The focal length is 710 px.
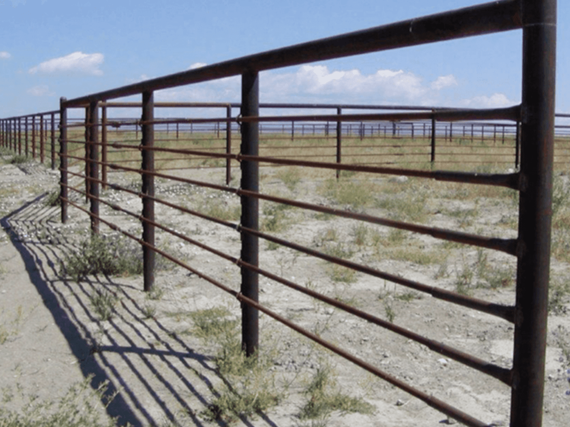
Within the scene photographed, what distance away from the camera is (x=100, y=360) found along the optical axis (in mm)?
3650

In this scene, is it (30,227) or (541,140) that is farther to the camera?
(30,227)

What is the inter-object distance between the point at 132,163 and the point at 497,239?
1817 centimetres

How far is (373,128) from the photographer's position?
27.4m

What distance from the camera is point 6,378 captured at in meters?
3.41

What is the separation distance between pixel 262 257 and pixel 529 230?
4612 millimetres

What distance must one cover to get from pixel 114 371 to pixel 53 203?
6.45m

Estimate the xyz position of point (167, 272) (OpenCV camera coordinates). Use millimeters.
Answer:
(-934, 474, 5650)

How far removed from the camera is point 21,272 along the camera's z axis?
19.0 ft

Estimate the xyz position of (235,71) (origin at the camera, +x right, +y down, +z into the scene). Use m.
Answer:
(-0.25, -0.71, 3.54)

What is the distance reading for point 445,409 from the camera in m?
2.00

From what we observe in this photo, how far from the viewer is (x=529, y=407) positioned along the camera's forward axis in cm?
176

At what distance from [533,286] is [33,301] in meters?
3.94

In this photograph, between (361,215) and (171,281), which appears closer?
(361,215)

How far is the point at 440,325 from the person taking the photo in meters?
4.32

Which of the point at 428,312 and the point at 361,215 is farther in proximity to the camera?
the point at 428,312

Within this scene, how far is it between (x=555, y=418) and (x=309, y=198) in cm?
737

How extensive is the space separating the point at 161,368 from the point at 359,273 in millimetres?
2475

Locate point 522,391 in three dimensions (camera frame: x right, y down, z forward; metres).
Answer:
(0.59, 0.44, 1.76)

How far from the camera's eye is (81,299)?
490 centimetres

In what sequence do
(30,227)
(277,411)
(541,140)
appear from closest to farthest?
(541,140) < (277,411) < (30,227)

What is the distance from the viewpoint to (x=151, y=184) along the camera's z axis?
16.8 ft

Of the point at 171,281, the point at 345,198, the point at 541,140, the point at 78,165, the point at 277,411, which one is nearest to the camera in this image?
the point at 541,140
